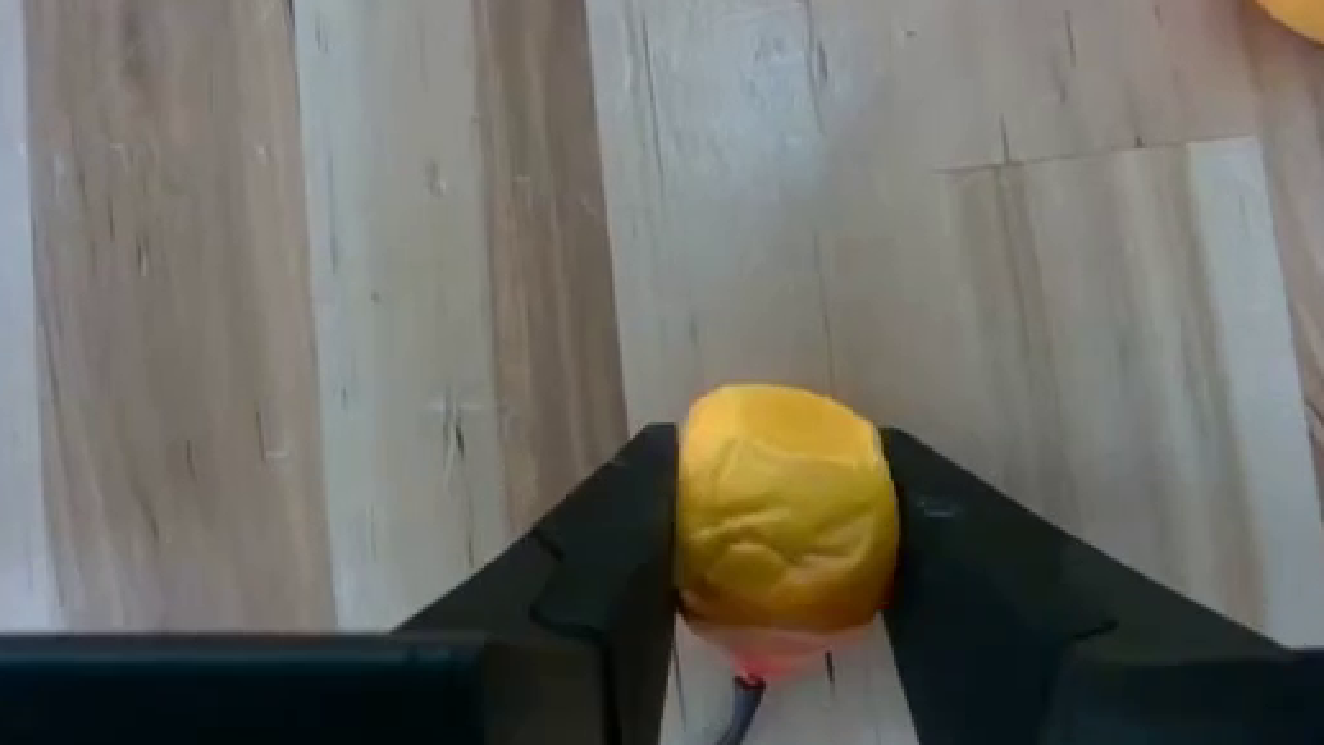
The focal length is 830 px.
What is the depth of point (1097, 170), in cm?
11.0
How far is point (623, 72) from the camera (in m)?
0.118
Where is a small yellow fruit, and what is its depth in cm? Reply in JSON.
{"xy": [787, 505], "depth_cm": 8.7}
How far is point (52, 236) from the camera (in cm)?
12.5
